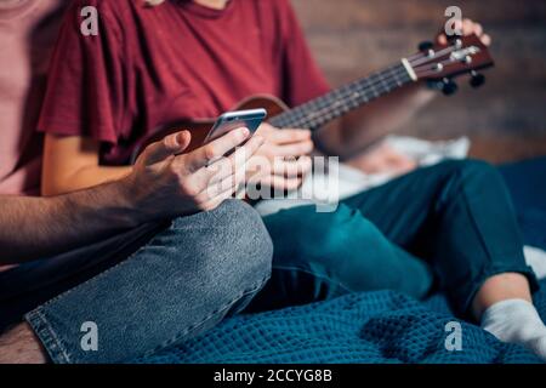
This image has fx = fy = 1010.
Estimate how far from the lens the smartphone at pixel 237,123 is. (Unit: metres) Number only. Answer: 1.13
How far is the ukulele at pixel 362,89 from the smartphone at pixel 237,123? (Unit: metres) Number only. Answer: 0.39
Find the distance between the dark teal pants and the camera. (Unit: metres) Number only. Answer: 1.43
